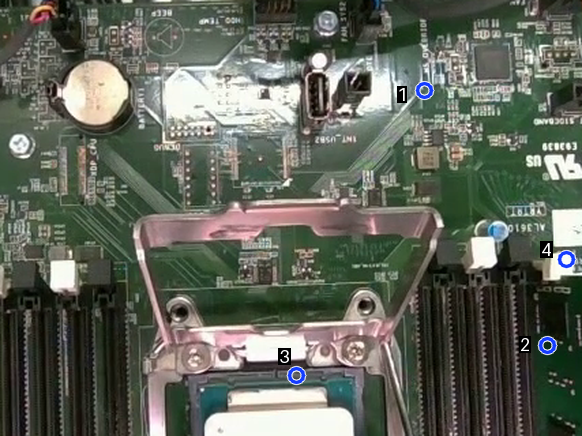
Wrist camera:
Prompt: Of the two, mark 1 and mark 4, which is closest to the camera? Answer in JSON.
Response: {"estimate": "mark 4"}

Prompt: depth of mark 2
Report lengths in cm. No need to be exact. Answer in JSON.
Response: {"estimate_cm": 16}

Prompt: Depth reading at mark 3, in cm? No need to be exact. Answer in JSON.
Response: {"estimate_cm": 16}

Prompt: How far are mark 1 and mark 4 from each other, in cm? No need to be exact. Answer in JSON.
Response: {"estimate_cm": 6}

